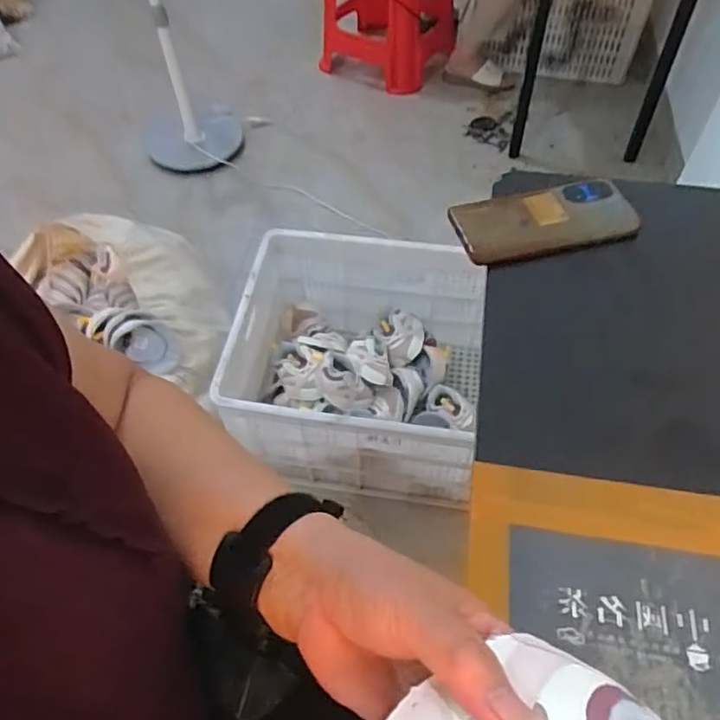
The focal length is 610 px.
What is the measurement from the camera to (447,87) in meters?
2.080

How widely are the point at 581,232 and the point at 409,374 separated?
0.727m

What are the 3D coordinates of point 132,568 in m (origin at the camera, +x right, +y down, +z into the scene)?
(-0.106, 0.098, 0.284)

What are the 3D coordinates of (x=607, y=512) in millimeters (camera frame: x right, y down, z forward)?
(165, 102, 405)

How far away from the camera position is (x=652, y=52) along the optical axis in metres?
1.935

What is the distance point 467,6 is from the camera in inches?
80.39

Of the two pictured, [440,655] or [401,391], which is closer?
[440,655]

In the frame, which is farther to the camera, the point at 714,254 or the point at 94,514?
the point at 714,254

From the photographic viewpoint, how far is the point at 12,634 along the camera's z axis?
226mm

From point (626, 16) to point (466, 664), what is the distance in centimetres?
214.2

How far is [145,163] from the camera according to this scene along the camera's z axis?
1942mm

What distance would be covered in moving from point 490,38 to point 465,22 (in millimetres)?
113

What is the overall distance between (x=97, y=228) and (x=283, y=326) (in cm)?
46.1

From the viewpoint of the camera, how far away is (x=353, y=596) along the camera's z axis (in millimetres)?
273

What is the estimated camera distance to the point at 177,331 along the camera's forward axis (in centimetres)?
116.0

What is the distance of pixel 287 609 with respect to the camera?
11.88 inches

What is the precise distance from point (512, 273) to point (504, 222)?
57mm

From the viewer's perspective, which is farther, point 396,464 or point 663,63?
point 663,63

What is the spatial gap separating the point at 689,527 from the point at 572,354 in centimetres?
15.6

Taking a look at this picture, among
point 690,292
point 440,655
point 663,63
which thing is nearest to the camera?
point 440,655

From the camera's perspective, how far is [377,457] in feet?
3.547

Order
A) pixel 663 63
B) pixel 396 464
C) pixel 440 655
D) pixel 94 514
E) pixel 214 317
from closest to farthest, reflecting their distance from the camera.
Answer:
pixel 440 655
pixel 94 514
pixel 396 464
pixel 214 317
pixel 663 63

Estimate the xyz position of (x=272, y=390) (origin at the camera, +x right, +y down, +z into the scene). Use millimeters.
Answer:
(-182, 64, 1261)
